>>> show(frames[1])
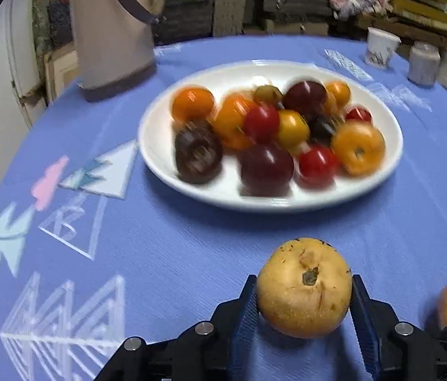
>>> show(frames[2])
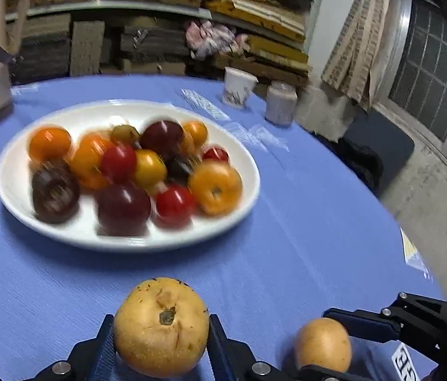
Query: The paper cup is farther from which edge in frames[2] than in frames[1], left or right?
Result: Right
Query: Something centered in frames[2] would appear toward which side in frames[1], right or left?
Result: Right
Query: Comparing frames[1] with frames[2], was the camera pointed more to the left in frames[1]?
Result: Yes
